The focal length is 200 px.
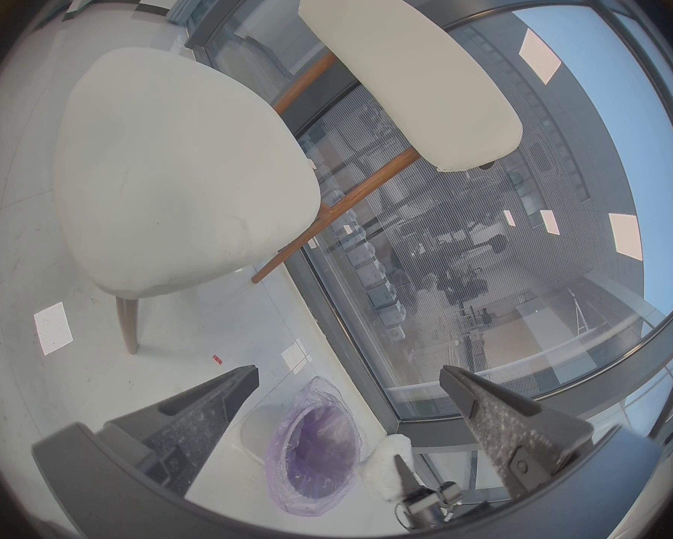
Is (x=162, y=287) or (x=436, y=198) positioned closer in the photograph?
(x=162, y=287)

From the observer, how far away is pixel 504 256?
0.498 m

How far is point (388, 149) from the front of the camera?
1.865 ft

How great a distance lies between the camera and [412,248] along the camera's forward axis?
63.4 centimetres

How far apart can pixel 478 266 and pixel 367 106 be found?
64.3cm

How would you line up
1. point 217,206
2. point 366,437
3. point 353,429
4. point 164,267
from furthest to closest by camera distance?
point 366,437
point 353,429
point 217,206
point 164,267

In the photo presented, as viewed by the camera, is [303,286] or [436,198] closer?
[436,198]

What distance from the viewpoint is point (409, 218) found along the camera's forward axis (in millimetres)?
611

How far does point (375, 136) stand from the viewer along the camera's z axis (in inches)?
22.44

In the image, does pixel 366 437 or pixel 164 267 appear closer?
pixel 164 267

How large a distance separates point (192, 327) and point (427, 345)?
80.0 cm

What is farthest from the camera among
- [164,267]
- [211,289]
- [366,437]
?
[366,437]

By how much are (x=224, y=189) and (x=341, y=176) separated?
22.45 inches

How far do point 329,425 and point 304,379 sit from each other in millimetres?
284

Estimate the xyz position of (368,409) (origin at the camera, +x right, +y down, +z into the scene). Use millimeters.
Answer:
(152, 671, 814)

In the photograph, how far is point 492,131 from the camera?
170mm

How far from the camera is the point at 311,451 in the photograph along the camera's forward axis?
36.9 cm

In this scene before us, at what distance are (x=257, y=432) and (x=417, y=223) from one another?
2.641 feet

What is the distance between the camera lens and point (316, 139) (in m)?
0.658

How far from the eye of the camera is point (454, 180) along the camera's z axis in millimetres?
513

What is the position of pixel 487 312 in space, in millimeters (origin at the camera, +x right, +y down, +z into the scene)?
(517, 146, 563)

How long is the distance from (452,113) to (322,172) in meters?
0.566

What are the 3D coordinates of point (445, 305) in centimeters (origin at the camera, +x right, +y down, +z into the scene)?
(38.4, 12.5, 63.0)
